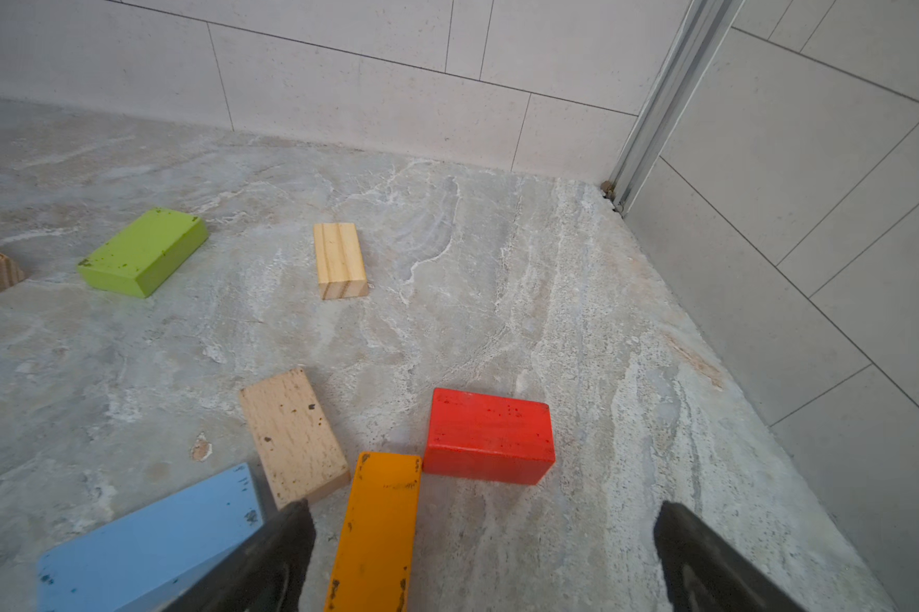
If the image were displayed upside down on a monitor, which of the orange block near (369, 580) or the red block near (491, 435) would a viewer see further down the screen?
The red block

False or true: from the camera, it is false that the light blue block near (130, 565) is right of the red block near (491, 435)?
True

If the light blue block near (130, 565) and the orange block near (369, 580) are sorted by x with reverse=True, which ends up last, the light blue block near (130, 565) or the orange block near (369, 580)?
The light blue block

